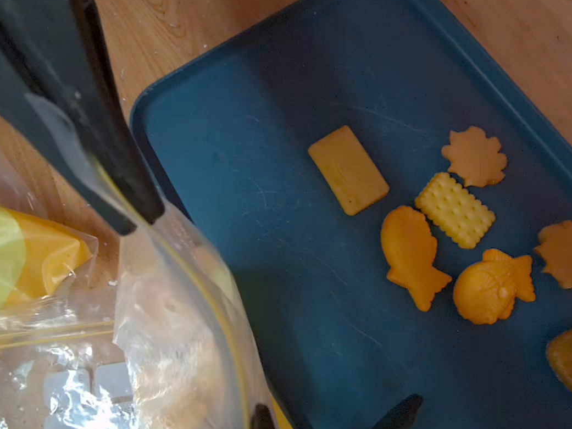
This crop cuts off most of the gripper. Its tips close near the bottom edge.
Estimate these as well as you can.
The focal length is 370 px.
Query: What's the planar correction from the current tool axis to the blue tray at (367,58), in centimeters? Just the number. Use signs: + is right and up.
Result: [9.4, 6.1]
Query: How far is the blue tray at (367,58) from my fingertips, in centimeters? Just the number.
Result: 28.4
